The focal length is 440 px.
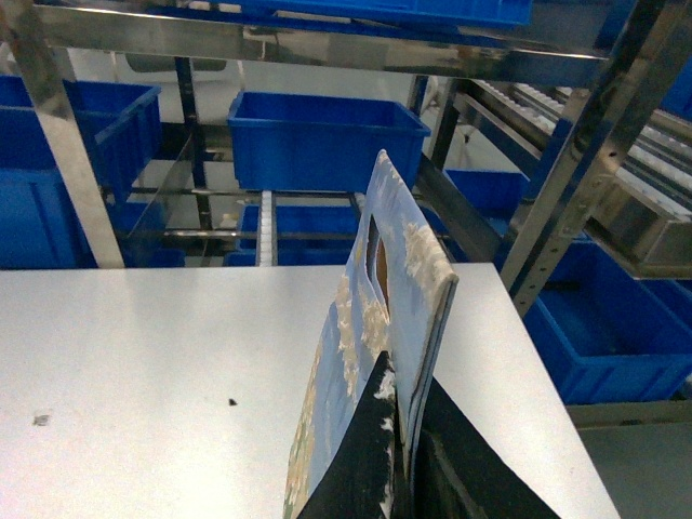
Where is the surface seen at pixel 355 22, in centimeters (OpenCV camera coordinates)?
(-0.4, -28.0, 49.4)

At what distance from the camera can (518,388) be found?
0.583 meters

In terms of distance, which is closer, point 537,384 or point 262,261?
point 537,384

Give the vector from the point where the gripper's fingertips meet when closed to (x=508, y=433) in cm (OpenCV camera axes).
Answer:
(17.6, 18.1, 43.3)

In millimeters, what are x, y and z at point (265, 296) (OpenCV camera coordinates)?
(-137, 43, 641)

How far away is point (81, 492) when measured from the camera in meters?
0.431

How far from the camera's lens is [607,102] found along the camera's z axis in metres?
0.585

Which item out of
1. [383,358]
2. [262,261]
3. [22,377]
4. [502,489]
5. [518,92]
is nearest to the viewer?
[502,489]

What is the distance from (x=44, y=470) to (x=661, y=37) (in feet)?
2.785

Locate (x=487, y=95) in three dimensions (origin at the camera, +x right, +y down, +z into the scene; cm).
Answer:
(33.1, -44.6, 112.2)

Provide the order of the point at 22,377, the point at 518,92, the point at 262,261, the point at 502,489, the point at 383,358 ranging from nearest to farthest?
the point at 502,489, the point at 383,358, the point at 22,377, the point at 262,261, the point at 518,92

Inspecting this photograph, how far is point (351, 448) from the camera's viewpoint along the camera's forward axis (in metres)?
0.067

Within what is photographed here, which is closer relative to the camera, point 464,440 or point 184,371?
point 464,440

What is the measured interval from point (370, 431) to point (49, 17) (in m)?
0.533

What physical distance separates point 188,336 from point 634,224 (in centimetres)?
66.4

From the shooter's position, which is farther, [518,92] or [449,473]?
[518,92]

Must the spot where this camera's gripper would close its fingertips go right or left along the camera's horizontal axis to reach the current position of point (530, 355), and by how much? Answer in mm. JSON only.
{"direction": "right", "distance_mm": 238}

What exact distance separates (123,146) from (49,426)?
25.39 inches

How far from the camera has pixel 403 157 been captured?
106.5 centimetres

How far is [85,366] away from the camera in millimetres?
529

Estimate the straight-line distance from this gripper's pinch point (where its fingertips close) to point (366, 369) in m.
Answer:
0.025

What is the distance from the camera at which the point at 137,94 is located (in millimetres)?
1146

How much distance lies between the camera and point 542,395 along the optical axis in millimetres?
580

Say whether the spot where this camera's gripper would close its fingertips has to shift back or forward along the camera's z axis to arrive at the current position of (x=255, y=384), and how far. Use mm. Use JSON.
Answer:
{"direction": "forward", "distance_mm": 434}

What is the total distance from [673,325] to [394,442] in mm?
1240

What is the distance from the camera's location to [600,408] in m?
1.011

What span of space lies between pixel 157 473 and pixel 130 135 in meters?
0.782
